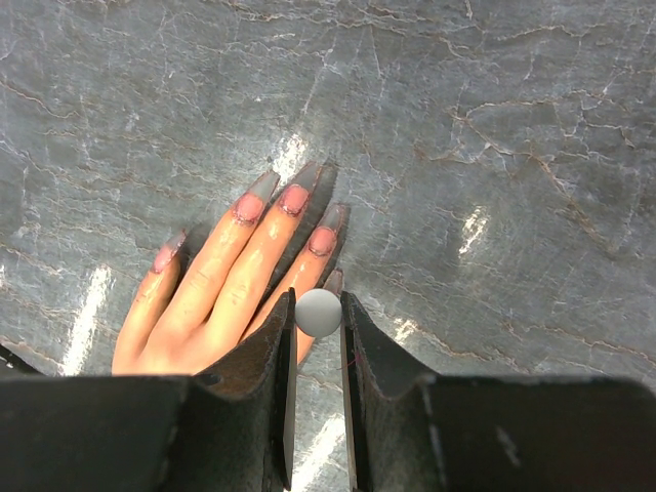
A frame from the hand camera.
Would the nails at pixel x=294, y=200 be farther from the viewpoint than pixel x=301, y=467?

No

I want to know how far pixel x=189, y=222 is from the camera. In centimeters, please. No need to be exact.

Looks like 20 cm.

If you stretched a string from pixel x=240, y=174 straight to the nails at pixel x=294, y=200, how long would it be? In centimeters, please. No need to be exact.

Looks like 4 cm.

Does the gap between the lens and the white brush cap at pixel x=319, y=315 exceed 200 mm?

No

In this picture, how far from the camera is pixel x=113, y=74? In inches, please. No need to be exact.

About 8 in from the camera.

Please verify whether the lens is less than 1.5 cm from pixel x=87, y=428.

No

